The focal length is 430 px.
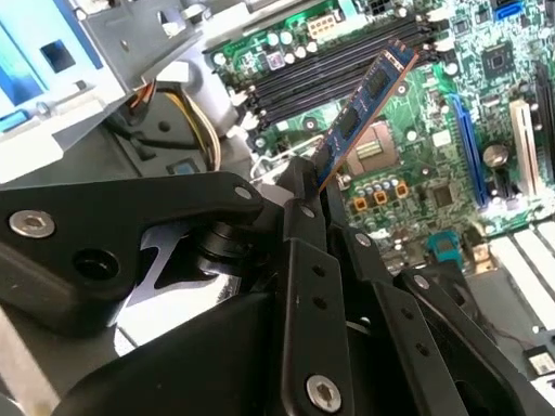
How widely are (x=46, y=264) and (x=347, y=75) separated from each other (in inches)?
11.16

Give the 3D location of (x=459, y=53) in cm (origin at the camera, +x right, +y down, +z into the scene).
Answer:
(13.3, -11.3, 30.7)

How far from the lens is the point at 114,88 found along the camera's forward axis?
186 millimetres

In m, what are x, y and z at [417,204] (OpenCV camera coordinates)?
(0.124, -0.003, 0.374)

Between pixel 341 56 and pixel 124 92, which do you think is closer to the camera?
pixel 124 92

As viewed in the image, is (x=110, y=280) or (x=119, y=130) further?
(x=119, y=130)

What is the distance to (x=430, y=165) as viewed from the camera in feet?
1.16

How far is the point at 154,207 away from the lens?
8.8cm

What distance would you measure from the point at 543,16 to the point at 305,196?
10.83 inches

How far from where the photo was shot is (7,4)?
16.2 centimetres

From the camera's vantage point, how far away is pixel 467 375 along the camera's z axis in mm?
95

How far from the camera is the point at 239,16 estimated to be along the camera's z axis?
30.7 centimetres

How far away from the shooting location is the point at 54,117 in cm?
19.0

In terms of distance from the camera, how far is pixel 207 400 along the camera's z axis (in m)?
0.06

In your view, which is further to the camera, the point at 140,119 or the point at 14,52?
the point at 140,119

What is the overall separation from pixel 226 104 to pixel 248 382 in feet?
0.99

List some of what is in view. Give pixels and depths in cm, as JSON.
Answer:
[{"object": "ram", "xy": [371, 101], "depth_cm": 13.2}]

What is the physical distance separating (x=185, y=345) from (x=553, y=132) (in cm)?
35.7
